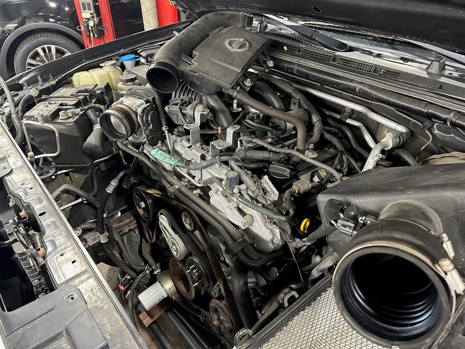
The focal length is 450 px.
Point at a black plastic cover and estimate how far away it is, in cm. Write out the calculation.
Position in the image: (222, 58)
Opposite edges: (189, 81), (259, 35)
Apparent size = √((259 - 189)² + (81 - 35)²) = 84 px
Real size ≈ 29.1 cm
Distance = focal length · real size / apparent size = 450 · 29.1 / 84 = 155.9 cm
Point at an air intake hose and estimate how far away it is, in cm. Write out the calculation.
Position in the image: (186, 46)
Opposite edges: (149, 82), (242, 12)
Apparent size = √((242 - 149)² + (82 - 12)²) = 116 px
Real size ≈ 43.0 cm
Distance = focal length · real size / apparent size = 450 · 43.0 / 116 = 166.8 cm
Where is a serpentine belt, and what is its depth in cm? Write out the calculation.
Position in the image: (208, 252)
Opposite edges: (144, 185), (243, 326)
Apparent size = √((243 - 144)² + (326 - 185)²) = 172 px
Real size ≈ 59.8 cm
Distance = focal length · real size / apparent size = 450 · 59.8 / 172 = 156.5 cm
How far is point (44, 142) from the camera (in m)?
1.83
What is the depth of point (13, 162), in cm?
153.5
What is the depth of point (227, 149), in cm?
155.5
